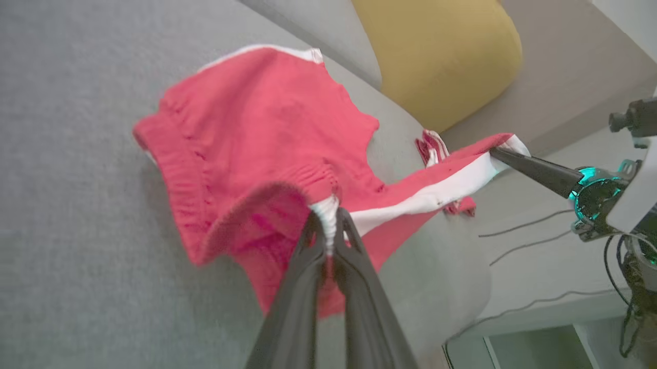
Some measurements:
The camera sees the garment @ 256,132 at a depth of 214 mm.
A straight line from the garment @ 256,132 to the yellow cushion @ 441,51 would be 690 mm long.
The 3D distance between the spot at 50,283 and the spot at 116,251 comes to 28 mm.
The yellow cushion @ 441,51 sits 681 mm from the camera.
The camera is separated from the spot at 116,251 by 127 mm.
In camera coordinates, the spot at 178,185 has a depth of 145 mm.
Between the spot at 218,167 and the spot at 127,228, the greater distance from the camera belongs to the spot at 218,167.
